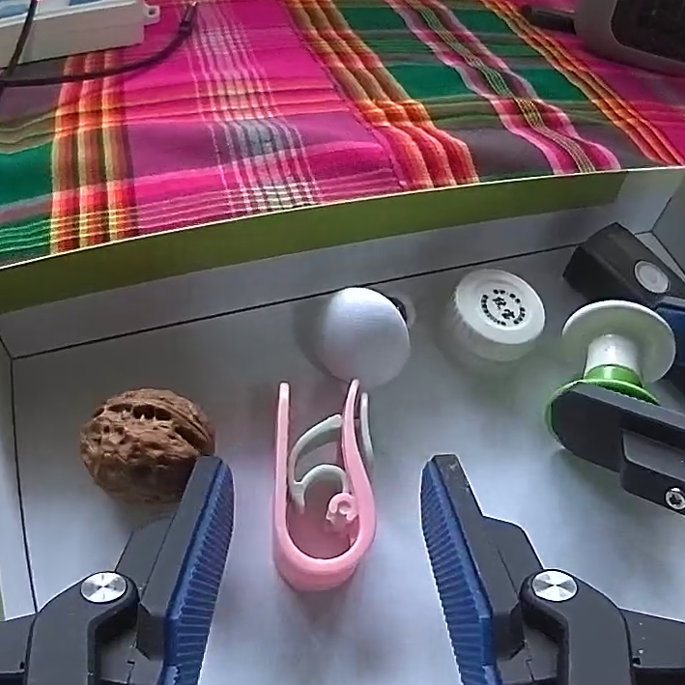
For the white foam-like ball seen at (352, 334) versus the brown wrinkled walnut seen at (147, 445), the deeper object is the white foam-like ball.
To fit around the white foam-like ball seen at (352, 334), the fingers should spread 2.5 centimetres.
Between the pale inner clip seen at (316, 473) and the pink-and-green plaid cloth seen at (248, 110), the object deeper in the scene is the pink-and-green plaid cloth.
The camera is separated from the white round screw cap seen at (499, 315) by 15.4 centimetres.
